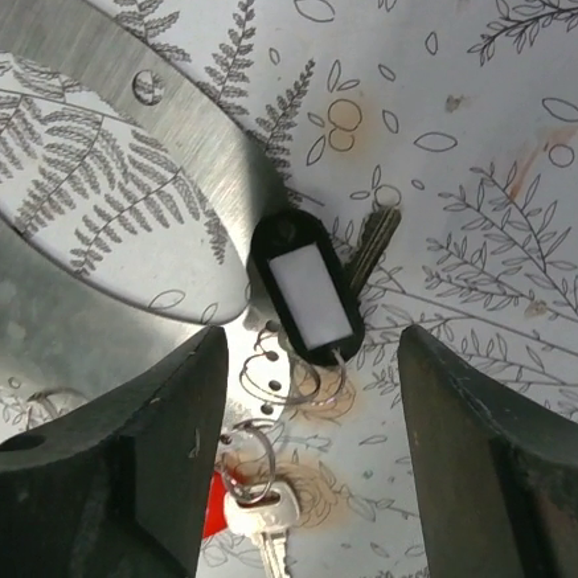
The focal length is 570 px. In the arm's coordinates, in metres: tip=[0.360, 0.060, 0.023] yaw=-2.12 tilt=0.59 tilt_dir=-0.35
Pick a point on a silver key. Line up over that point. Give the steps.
Silver key: pixel (261, 521)
Spot straight below the gripper: (320, 314)
Offset right in the image ≈ -0.021 m
Offset up in the image ≈ -0.079 m
Image right, in the arm's axes = (cos(yaw), sin(yaw)) = (cos(-2.12), sin(-2.12)) = (-0.522, -0.853)
Image up, in the arm's axes = (-sin(yaw), cos(yaw)) = (0.853, -0.522)
Move = offset right * image right + offset up * image up = -0.021 * (-0.522, -0.853) + (-0.079) * (0.853, -0.522) = (-0.056, 0.059) m
Goal = tip + move = (0.360, 0.060) + (-0.056, 0.059) = (0.304, 0.119) m
Length of the move = sqrt((-0.056)^2 + 0.059^2) = 0.081 m
Lined up before moving (within 0.02 m)? 0.081 >= 0.02, so no
